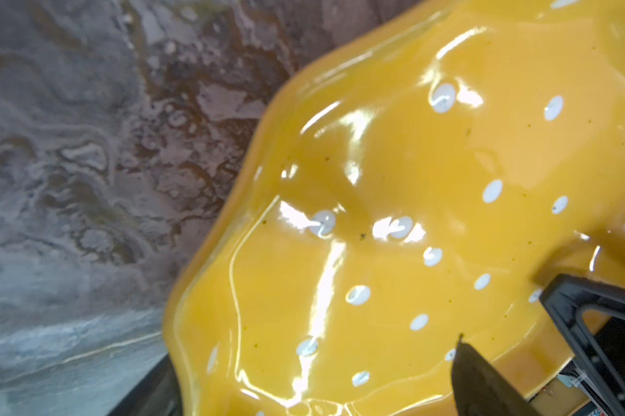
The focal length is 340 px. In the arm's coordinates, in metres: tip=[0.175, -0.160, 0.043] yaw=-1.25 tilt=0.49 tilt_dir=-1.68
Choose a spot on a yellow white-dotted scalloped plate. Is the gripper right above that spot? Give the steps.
Yellow white-dotted scalloped plate: at (444, 189)
Going straight down, the gripper lands at: (290, 296)
Gap right in the image: about 0.058 m
Gap up in the image: about 0.023 m
Image right, in the arm's axes = (cos(yaw), sin(yaw)) = (cos(-1.25), sin(-1.25)) = (0.315, -0.949)
Image up, in the arm's axes = (-sin(yaw), cos(yaw)) = (0.949, 0.315)
Move = gap right * image right + gap up * image up = 0.058 * (0.315, -0.949) + 0.023 * (0.949, 0.315) = (0.040, -0.048) m
New position = tip + move = (0.175, -0.160) + (0.040, -0.048) = (0.215, -0.208) m
Length of the move = sqrt(0.040^2 + (-0.048)^2) = 0.062 m
Lined up (within 0.02 m)? 0.062 >= 0.02, so no
